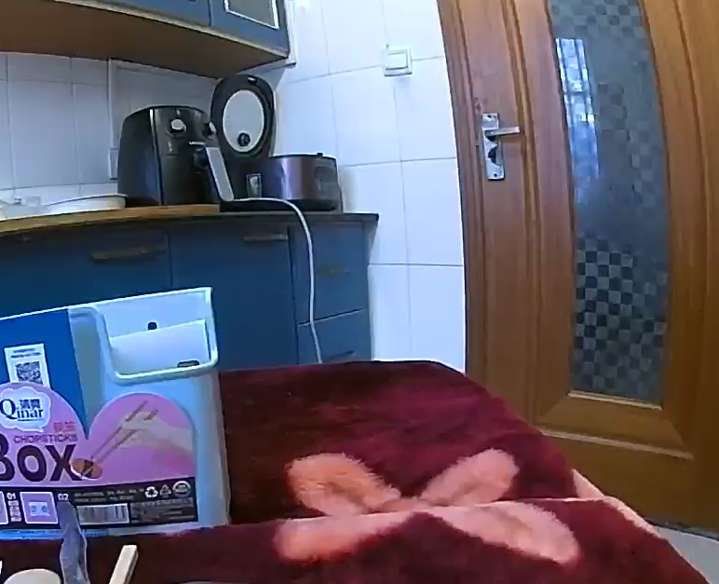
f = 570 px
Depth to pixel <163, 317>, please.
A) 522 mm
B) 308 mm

B

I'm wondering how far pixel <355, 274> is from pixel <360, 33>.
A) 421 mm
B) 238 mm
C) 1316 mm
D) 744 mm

D

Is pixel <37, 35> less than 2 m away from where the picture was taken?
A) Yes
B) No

A

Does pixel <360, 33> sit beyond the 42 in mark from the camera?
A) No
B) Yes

B

